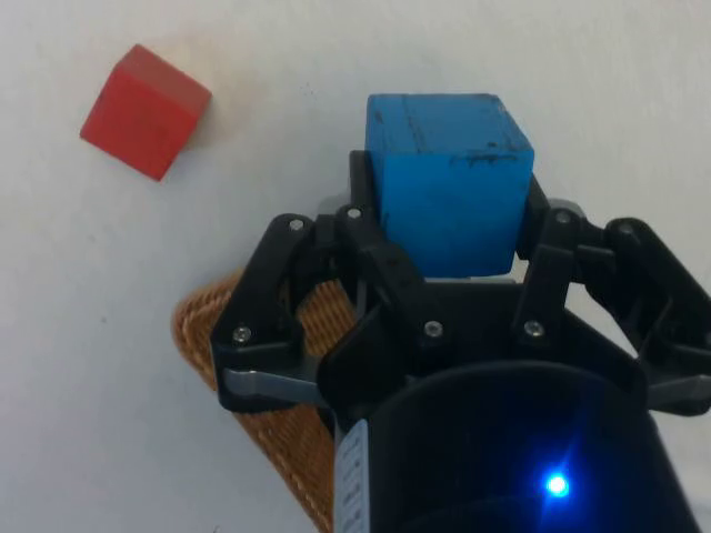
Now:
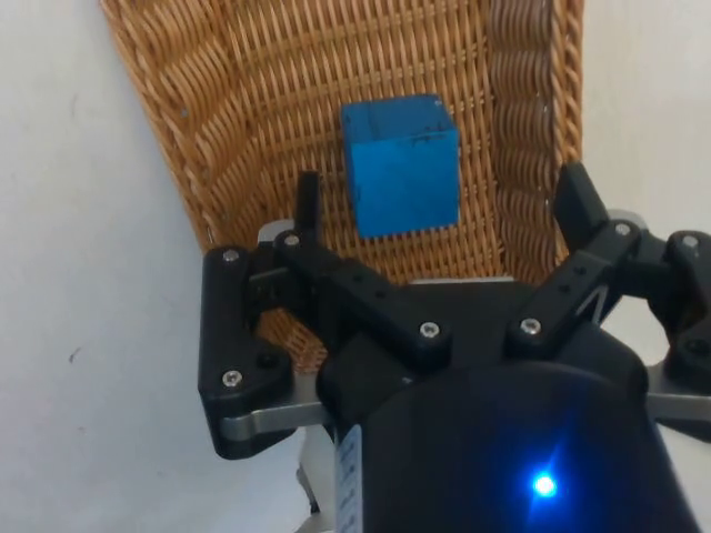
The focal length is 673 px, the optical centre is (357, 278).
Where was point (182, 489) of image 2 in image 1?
out of view
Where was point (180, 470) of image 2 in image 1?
out of view
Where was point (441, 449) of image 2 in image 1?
on the gripper
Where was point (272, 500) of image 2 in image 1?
out of view
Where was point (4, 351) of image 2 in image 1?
out of view
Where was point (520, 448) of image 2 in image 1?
on the gripper
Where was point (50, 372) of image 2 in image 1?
out of view
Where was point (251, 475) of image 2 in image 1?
out of view
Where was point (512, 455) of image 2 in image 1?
on the gripper
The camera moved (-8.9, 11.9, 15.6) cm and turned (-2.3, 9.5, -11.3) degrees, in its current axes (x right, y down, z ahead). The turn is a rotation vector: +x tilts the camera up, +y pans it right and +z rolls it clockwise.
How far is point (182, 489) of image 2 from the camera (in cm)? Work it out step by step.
Same point in image 1: out of view, so can't triangulate
Depth by eye ~ 52.6 cm
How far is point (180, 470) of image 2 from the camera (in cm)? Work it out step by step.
Same point in image 1: out of view, so can't triangulate
Depth by eye ~ 51.3 cm
